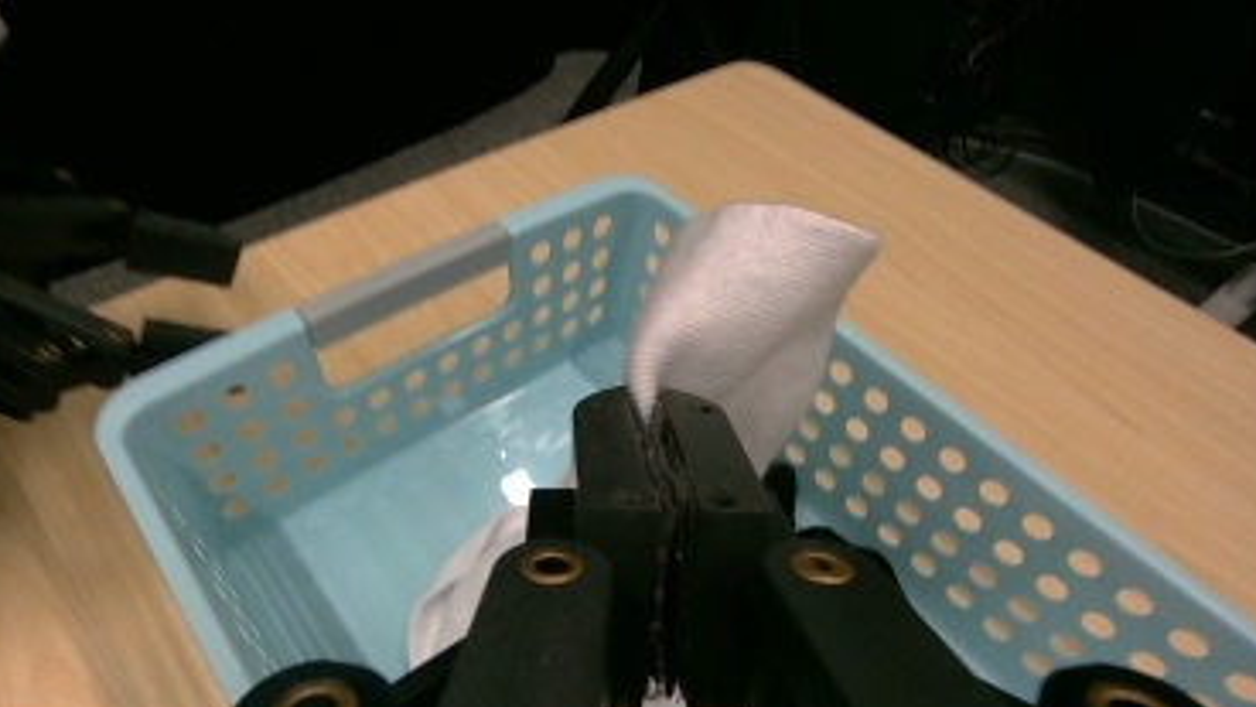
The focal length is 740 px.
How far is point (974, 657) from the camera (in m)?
0.26
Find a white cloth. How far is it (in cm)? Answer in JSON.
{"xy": [749, 302], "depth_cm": 12.6}
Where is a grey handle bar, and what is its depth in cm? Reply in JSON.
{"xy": [404, 285], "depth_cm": 25.0}
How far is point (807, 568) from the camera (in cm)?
7.0
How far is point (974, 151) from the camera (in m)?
1.67
